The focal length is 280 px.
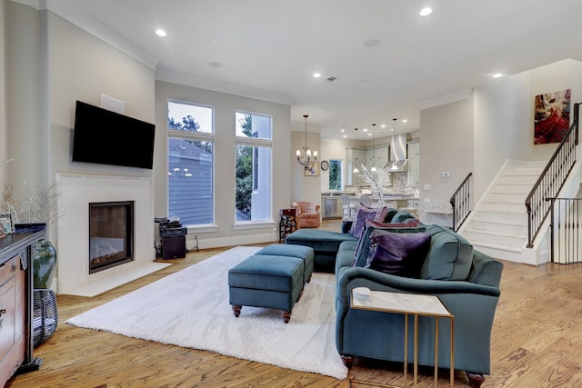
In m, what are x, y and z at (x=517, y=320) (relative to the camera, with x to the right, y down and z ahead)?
(2.14, 1.19, 2.63)

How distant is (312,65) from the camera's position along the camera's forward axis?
4840mm

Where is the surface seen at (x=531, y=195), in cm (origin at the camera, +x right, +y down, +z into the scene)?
(414, 3, 481)

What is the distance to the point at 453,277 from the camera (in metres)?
1.83

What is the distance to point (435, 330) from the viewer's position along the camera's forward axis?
1.71 meters

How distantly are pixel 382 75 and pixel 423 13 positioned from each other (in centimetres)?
191

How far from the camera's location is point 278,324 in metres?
2.49

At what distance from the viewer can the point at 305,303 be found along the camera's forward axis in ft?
9.78

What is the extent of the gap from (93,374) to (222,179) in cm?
429

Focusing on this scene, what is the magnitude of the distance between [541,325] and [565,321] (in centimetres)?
32

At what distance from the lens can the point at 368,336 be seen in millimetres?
1829

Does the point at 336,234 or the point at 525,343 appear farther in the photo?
the point at 336,234

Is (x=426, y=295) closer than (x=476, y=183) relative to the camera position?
Yes

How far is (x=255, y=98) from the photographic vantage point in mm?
6234

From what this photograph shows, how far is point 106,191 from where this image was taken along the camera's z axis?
3.88m

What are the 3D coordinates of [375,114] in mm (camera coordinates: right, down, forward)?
(2439, -2294, 8102)

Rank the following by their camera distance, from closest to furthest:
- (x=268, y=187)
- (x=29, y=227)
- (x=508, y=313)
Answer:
(x=29, y=227) < (x=508, y=313) < (x=268, y=187)

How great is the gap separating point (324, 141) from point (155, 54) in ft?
25.3

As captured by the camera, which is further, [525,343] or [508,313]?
[508,313]

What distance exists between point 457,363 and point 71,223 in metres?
4.12

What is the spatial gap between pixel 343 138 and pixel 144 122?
866cm

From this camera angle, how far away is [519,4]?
320cm

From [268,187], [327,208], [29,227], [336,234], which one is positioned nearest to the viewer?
[29,227]
